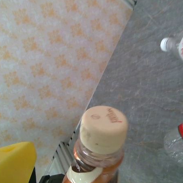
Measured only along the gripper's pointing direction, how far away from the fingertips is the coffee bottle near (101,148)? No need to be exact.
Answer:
0.01 meters
